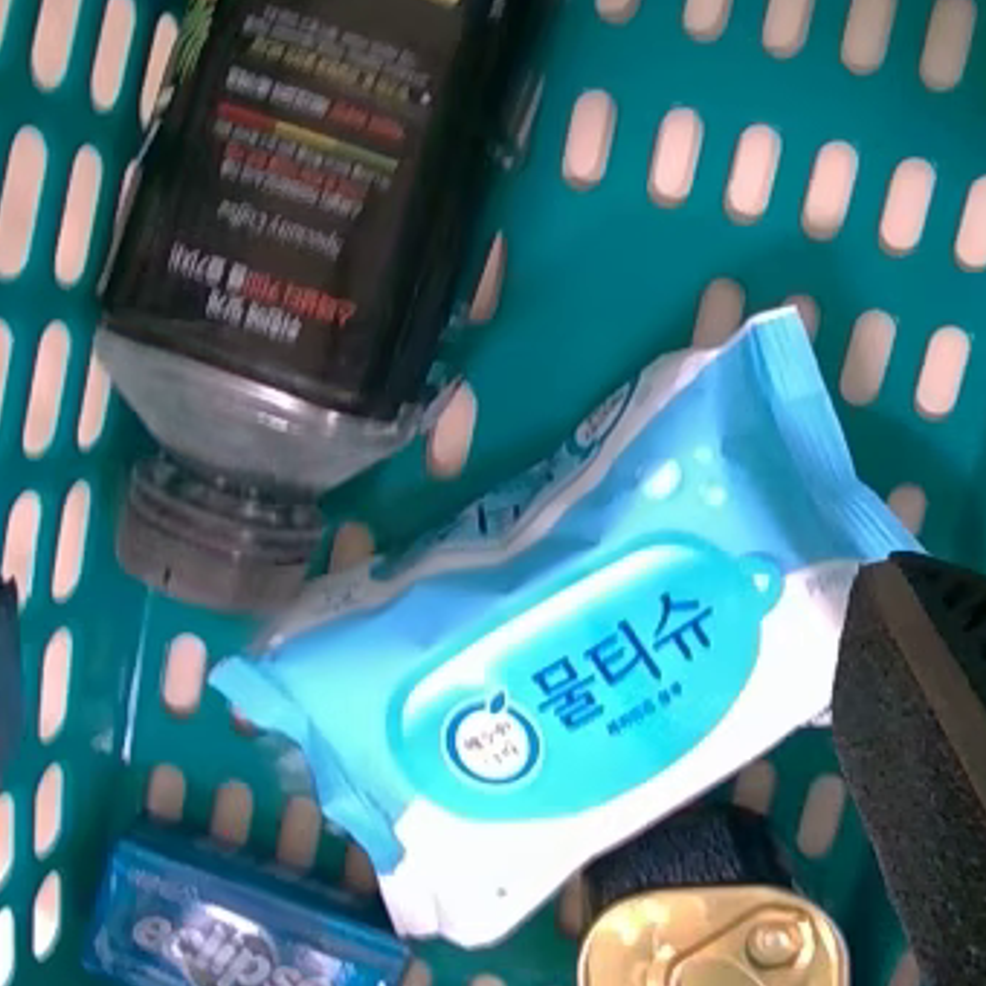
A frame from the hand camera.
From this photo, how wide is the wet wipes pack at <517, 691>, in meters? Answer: 0.078 meters or so.
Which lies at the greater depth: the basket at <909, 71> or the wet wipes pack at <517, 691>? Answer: My answer is the basket.
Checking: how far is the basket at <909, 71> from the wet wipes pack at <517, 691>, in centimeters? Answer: Close to 16.5 centimeters.
